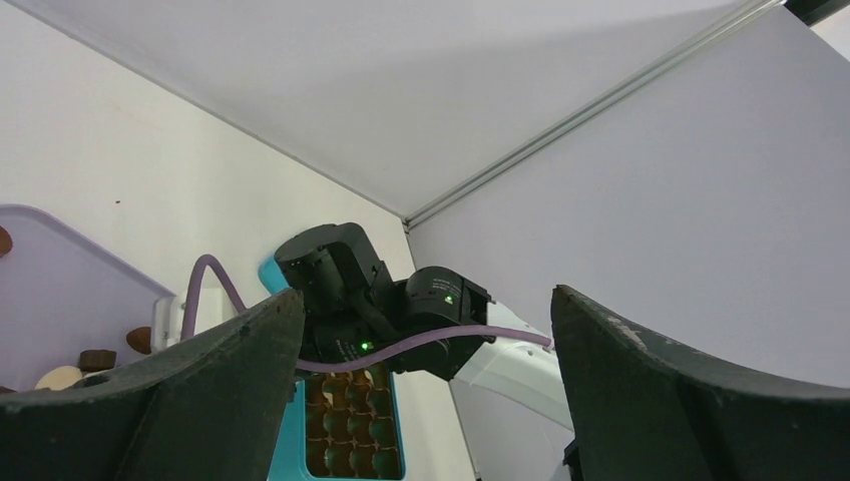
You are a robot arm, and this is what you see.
Seen from the camera, the tray at (78,298) lies at a depth of 41.8 centimeters.
In the left-right direction, the tray at (78,298) is displaced from the claw by 34.1 centimeters to the left.
